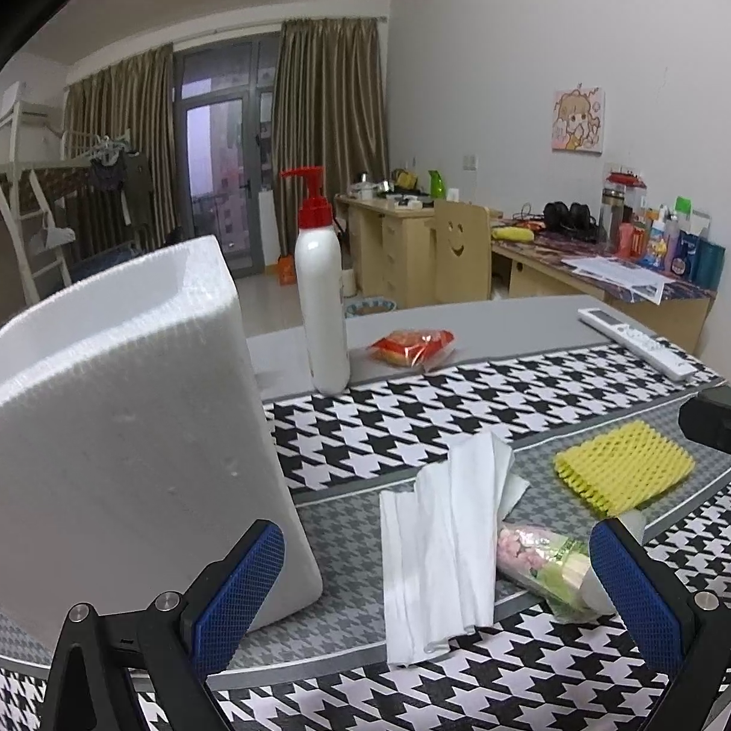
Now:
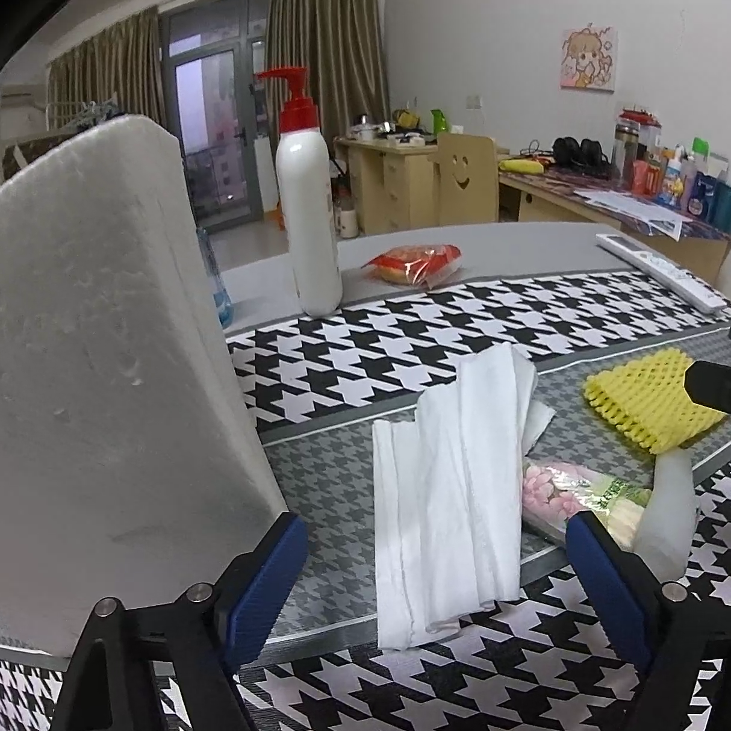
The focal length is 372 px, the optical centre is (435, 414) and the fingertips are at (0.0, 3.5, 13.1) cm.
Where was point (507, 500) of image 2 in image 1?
[484, 554]
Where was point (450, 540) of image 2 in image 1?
[441, 583]
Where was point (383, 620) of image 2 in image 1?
[390, 645]
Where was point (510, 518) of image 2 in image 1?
[486, 568]
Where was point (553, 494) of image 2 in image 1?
[520, 550]
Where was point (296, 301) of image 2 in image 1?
[309, 379]
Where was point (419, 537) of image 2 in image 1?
[418, 580]
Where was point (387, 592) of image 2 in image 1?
[393, 624]
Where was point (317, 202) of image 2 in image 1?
[329, 297]
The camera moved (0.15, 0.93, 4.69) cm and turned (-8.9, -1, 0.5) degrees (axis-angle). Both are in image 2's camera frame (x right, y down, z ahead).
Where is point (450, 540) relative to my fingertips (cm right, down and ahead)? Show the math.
In image 1: (441, 583)
Lens distortion: too large to triangulate
Depth ≈ 12.5 cm
Right of the camera ≈ 0.5 cm
Down from the camera ≈ 4.4 cm
From the fingertips = (right, down, depth) - fingertips = (0.5, 4.4, 12.5) - (0.0, 3.5, 13.1) = (0.5, 0.9, -0.6) cm
Between the fingers? yes
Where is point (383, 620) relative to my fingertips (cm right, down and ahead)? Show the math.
In image 1: (390, 645)
Lens distortion: too large to triangulate
Depth ≈ 11.7 cm
Right of the camera ≈ -1.9 cm
Down from the camera ≈ 7.4 cm
From the fingertips = (right, down, depth) - fingertips = (-1.9, 7.4, 11.7) - (0.0, 3.5, 13.1) = (-1.9, 3.9, -1.4) cm
Between the fingers? no
